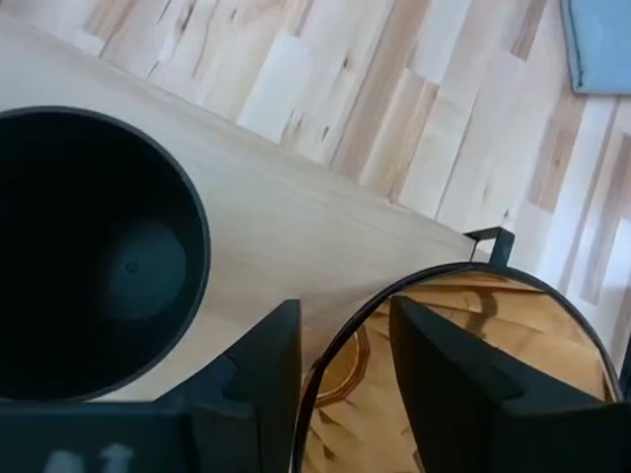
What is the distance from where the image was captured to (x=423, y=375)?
0.08 m

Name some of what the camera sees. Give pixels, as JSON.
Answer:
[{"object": "black cup", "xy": [40, 251]}]

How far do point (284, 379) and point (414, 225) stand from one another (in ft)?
0.76

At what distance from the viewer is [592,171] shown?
0.52m

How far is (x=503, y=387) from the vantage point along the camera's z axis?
0.204 feet

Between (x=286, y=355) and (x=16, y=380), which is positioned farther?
(x=16, y=380)

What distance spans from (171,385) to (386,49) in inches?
15.65

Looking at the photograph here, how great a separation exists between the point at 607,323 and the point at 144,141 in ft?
1.80

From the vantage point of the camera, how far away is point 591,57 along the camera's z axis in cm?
52.3

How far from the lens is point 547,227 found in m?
0.49

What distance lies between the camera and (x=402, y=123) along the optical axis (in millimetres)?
461

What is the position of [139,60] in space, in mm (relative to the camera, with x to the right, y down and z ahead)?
(-165, -164, 398)

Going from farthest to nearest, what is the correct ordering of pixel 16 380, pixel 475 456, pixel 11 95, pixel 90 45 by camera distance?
pixel 90 45 > pixel 11 95 > pixel 16 380 > pixel 475 456

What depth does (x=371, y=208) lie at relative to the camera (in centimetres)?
28.7

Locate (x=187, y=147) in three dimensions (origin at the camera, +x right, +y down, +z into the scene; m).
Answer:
(-0.078, -0.054, 0.261)

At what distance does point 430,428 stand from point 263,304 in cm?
18.7

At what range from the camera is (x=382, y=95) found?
459 millimetres

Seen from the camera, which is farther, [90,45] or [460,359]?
[90,45]
